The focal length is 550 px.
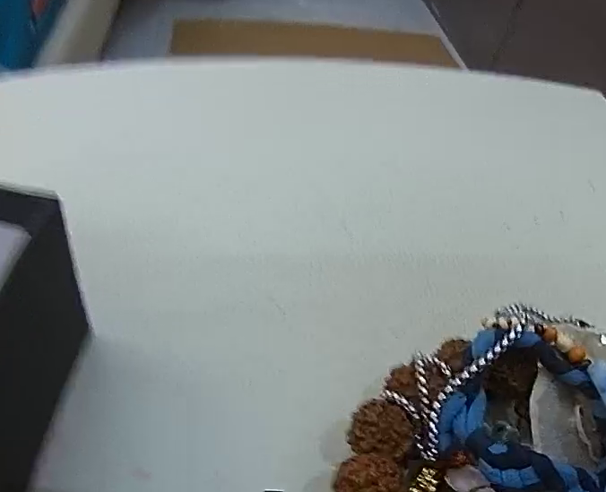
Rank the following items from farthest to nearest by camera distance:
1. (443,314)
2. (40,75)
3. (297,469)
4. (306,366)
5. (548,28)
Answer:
(548,28) > (40,75) > (443,314) > (306,366) > (297,469)

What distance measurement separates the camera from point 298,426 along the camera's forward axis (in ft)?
0.523

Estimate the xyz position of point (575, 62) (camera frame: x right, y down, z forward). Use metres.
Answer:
(0.475, -0.361, 0.890)

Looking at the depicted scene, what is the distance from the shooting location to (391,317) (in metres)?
0.192

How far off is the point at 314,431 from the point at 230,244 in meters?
0.079

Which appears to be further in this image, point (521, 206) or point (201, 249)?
point (521, 206)

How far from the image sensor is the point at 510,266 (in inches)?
8.53

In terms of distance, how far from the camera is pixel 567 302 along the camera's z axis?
208 millimetres

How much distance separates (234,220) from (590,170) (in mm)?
195

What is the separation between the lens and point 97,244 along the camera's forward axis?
0.198 m

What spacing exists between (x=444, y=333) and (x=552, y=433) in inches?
2.47

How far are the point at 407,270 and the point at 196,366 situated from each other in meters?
0.088

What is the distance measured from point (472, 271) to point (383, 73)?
147mm

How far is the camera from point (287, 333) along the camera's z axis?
182 mm

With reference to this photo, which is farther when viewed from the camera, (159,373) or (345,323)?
(345,323)

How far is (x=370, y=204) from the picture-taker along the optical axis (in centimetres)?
22.9

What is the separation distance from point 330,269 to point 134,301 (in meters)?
0.072

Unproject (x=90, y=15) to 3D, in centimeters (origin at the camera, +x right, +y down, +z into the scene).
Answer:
(-36.0, -39.1, 81.4)

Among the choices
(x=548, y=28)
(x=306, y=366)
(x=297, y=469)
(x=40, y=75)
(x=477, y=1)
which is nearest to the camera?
(x=297, y=469)

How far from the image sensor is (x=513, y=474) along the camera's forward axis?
11.8 cm

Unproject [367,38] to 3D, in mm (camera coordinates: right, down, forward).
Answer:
(143, -529, 1326)

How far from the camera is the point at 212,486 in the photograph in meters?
0.143
